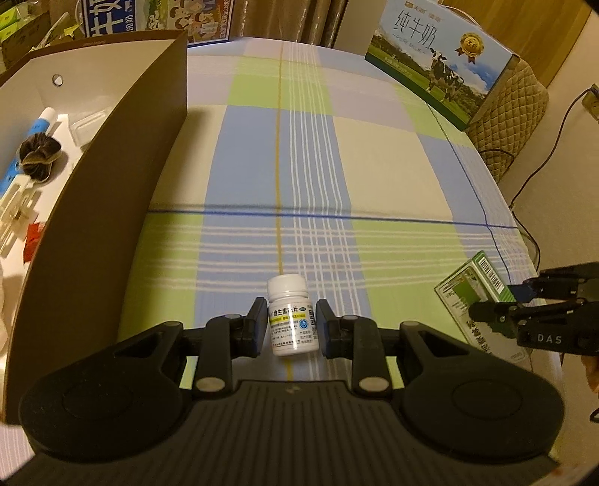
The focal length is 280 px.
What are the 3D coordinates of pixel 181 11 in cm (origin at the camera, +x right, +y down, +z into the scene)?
(-19.3, -39.1, 33.3)

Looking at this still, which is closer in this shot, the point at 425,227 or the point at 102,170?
the point at 102,170

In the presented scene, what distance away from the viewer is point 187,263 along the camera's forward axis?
21.7cm

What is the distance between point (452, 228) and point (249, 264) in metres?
0.245

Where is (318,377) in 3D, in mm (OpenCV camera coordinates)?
(19, 106, 190)

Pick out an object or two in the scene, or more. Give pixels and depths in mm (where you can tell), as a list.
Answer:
- white pill bottle (294, 332): 136 mm
- open brown box (112, 186): 150 mm
- milk carton (438, 63): 398 mm
- blue-and-white tube (40, 123)
- black scrunchie (37, 157)
- checked tablecloth (299, 168): 296 mm

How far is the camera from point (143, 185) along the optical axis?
8.36 inches

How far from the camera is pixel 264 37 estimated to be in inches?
47.11

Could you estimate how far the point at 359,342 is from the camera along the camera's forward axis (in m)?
0.083

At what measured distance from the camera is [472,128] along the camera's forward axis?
24.56 inches

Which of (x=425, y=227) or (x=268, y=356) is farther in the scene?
(x=425, y=227)

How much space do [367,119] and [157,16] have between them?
39.9 centimetres

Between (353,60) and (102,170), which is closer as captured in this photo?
(102,170)

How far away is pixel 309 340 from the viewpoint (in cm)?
13.5

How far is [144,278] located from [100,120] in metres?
0.236

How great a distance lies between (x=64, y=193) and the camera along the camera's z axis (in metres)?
0.096

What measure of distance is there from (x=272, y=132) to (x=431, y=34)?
0.384 metres

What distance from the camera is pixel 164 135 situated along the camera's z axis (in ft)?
0.780
